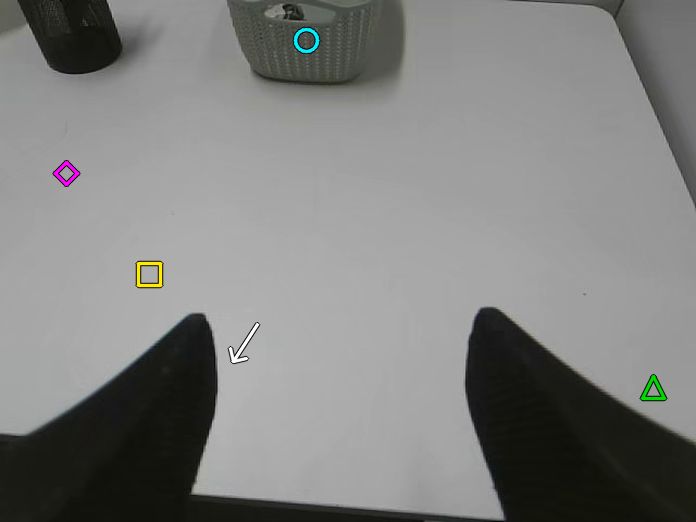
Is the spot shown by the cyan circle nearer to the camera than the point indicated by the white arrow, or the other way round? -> the point indicated by the white arrow
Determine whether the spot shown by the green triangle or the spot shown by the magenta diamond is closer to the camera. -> the spot shown by the green triangle
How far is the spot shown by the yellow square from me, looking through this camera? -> about 15.8in
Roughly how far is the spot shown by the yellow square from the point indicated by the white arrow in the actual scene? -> about 3.9in
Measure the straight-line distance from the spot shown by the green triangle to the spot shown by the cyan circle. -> about 15.6in
